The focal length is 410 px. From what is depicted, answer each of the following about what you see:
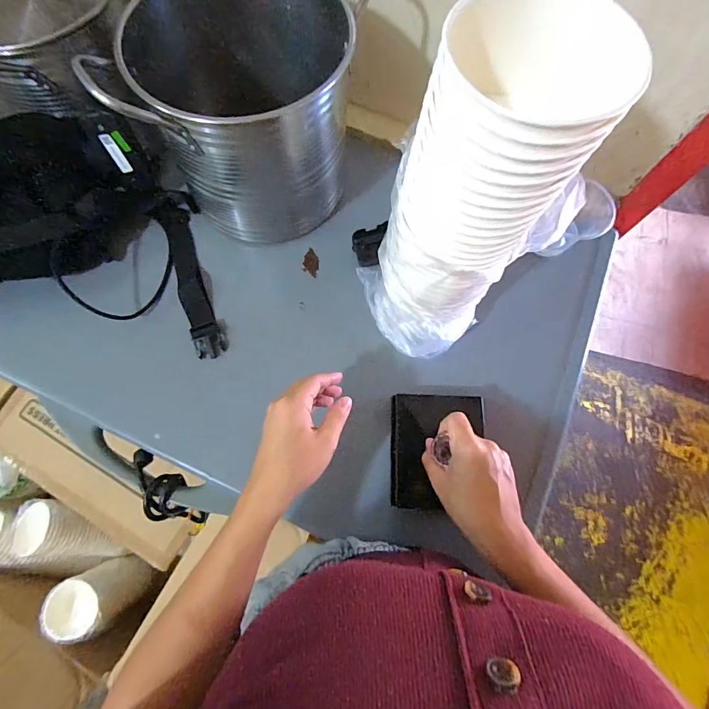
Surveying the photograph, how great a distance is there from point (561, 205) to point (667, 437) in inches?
52.93

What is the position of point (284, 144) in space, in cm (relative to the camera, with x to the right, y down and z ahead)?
(-8.0, -23.9, 44.4)

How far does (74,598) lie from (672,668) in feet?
4.865

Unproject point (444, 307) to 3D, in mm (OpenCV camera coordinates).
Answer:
(90, -50, 417)

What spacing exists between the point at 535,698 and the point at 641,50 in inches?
12.82

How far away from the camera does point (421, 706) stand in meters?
0.186

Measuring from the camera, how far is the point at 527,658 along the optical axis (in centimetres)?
20.8

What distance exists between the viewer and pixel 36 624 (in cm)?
82.8

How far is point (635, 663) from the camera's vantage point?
22.0 cm

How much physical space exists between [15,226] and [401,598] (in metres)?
0.587

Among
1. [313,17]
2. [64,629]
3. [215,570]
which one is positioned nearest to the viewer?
[215,570]

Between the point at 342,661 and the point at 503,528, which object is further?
the point at 503,528

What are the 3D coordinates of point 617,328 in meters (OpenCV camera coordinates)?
(0.923, -0.097, 1.476)

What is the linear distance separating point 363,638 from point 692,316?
70.48 inches

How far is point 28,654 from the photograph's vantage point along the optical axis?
79.0cm

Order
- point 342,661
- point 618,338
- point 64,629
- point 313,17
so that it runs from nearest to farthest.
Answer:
point 342,661
point 313,17
point 64,629
point 618,338

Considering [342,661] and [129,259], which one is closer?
[342,661]

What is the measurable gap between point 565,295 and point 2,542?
1.234m

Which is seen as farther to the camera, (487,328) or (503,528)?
(487,328)

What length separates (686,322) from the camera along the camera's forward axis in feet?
4.938

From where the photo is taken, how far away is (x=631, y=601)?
3.923 ft

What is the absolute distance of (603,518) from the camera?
1.264 m

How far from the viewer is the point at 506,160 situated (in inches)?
9.17
